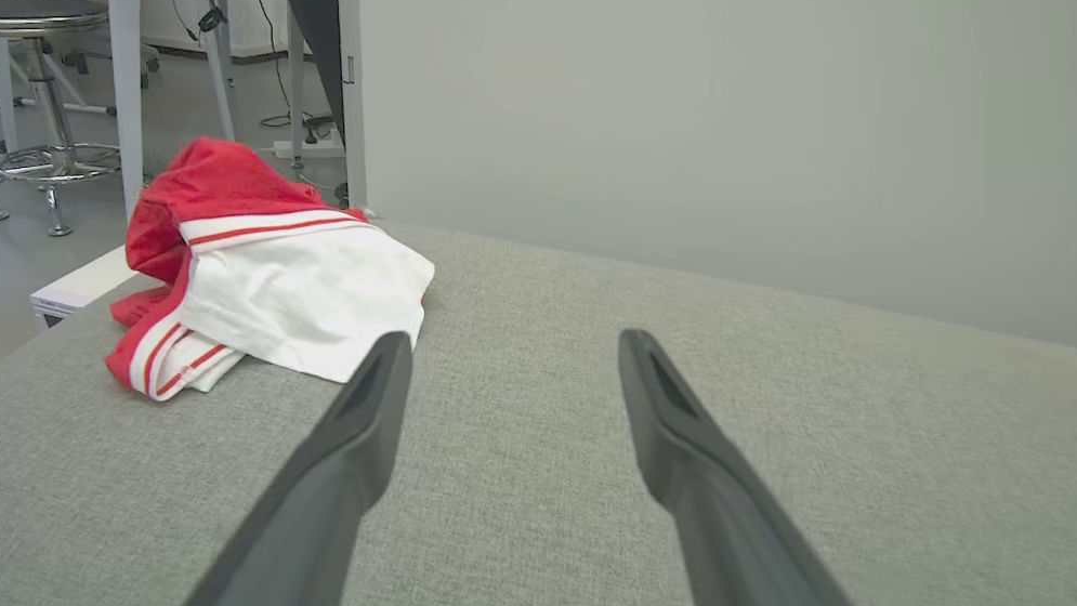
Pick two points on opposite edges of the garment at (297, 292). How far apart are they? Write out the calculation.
Real size ≈ 18.1 cm
Edge pixels: (127, 256), (421, 319)
Apparent size = √((421 − 127)² + (319 − 256)²) = 301 px
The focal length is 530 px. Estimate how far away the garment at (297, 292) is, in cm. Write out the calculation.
Distance = focal length × real size / apparent size = 530 × 18.1 / 301 = 31.9 cm
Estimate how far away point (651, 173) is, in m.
0.66
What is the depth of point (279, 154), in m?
1.66
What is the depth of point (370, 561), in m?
0.22
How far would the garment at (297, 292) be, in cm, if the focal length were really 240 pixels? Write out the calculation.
Distance = focal length × real size / apparent size = 240 × 18.1 / 301 = 14.4 cm
